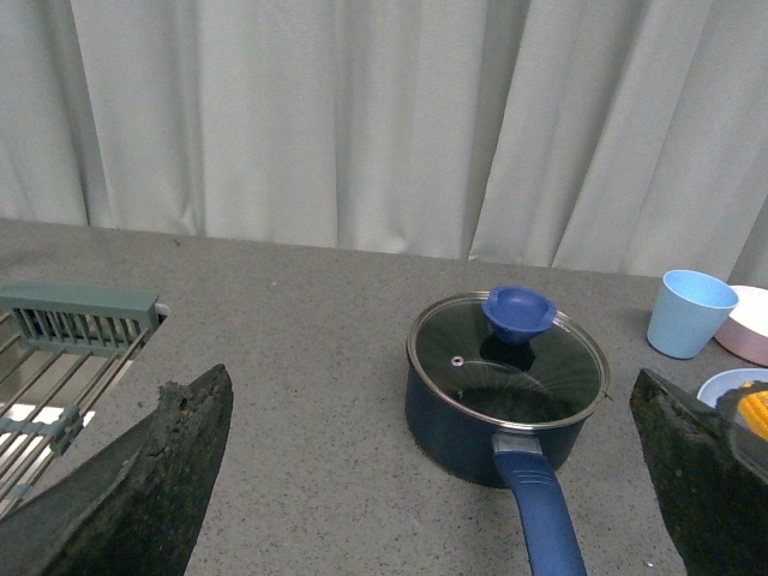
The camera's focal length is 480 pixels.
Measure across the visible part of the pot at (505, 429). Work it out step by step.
Real span ≈ 13.7 cm
Opposite edges: (407, 421), (573, 441)
Span in pixels = √((573 − 407)² + (441 − 421)²) = 167 px
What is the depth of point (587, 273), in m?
0.706
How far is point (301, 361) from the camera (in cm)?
50.8
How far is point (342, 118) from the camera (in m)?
0.622
